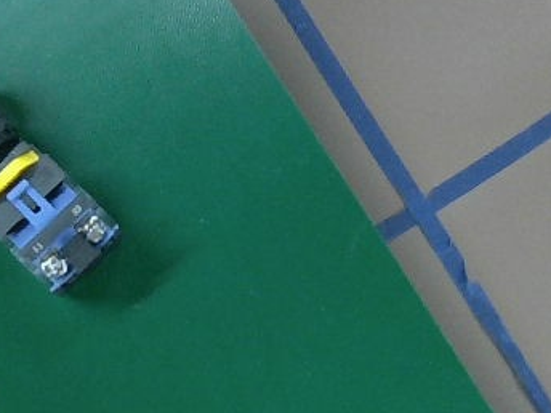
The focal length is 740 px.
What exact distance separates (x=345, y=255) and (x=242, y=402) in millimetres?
63

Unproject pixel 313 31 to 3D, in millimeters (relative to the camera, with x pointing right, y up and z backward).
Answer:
(16, 78, -340)

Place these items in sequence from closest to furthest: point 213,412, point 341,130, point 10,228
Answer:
point 10,228 < point 213,412 < point 341,130

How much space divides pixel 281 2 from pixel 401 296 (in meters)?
0.151

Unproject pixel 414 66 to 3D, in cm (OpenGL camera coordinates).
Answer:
(6.2, 6.2, -34.4)

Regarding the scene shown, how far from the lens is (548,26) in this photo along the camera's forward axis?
35.4cm

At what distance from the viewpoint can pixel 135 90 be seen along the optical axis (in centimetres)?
25.9

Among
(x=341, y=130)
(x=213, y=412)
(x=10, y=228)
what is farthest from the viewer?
(x=341, y=130)

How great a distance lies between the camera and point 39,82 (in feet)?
0.836

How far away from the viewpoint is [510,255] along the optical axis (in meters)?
0.342

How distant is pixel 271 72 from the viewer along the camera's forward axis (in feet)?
0.863

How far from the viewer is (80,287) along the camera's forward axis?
0.249 m

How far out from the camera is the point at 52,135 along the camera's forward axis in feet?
0.832

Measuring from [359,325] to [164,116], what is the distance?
10.0 centimetres

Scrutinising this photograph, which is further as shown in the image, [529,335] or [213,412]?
[529,335]

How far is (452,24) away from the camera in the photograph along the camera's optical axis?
348mm

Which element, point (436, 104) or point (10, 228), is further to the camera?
point (436, 104)

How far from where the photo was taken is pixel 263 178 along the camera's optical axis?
0.261m

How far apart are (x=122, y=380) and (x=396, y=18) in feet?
0.667

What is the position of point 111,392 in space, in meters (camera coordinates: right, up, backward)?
(-0.056, -0.064, -0.247)

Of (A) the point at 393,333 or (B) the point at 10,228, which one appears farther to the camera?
(A) the point at 393,333

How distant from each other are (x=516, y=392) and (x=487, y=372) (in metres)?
0.016
